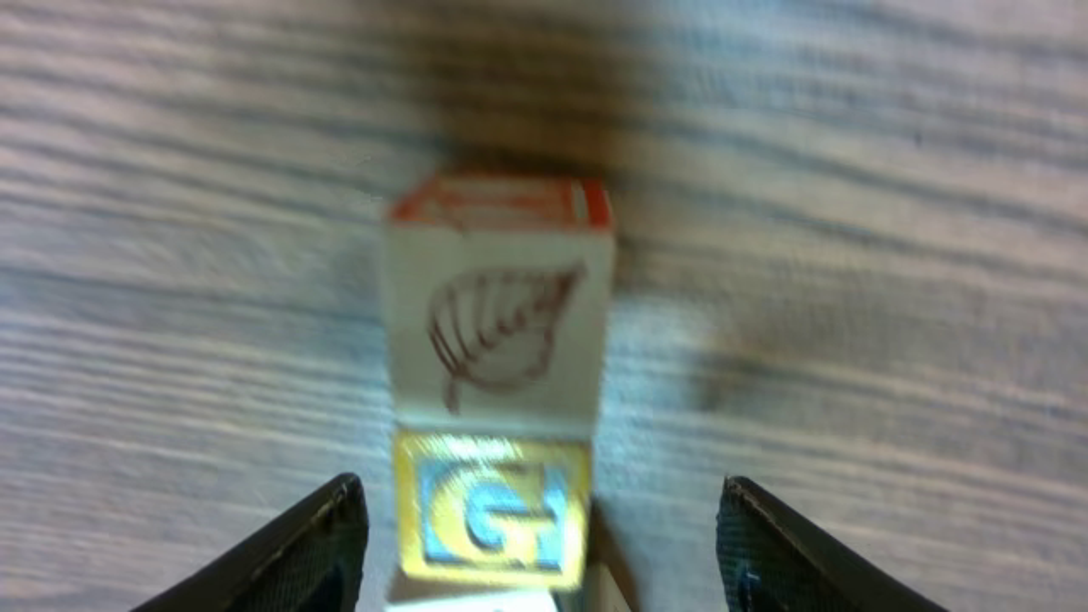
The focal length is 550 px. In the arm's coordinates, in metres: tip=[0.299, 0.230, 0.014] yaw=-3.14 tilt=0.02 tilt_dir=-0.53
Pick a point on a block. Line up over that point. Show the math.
Block: pixel (493, 490)
Where the gripper would land: (538, 505)
Offset right in the image ~ -0.006 m
Offset up in the image ~ 0.012 m
Image right, in the arm's axes = (cos(yaw), sin(yaw)) = (cos(-3.14), sin(-3.14)) = (-1.000, -0.002)
Image up, in the arm's axes = (-sin(yaw), cos(yaw)) = (0.002, -1.000)
Move = offset right * image right + offset up * image up = -0.006 * (-1.000, -0.002) + 0.012 * (0.002, -1.000) = (0.006, -0.012) m
Target = tip + move = (0.299, 0.230) + (0.006, -0.012) = (0.305, 0.218) m
Distance to move = sqrt(0.006**2 + (-0.012)**2) = 0.013 m
Lined up before the move (within 0.02 m)? 0.013 < 0.02, so yes
